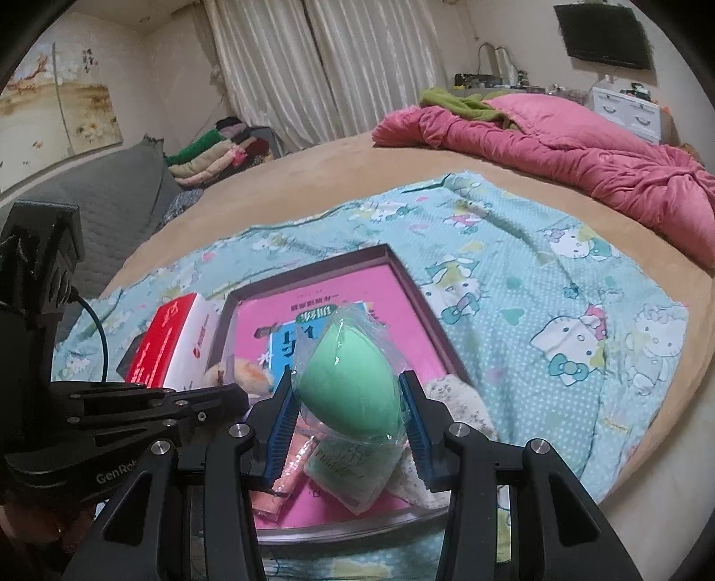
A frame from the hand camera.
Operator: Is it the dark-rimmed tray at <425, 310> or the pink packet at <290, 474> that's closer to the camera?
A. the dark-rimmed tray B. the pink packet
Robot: B. the pink packet
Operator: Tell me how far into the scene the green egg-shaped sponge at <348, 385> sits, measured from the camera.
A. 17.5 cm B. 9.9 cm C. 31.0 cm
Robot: B. 9.9 cm
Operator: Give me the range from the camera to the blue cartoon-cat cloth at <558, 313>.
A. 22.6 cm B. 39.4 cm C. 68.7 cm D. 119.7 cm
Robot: A. 22.6 cm
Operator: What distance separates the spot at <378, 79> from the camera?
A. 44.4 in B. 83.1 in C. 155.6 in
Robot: B. 83.1 in
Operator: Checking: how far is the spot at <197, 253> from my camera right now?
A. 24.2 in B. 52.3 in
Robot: A. 24.2 in
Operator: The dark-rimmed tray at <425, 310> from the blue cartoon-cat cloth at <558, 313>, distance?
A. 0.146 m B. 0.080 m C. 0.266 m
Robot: A. 0.146 m
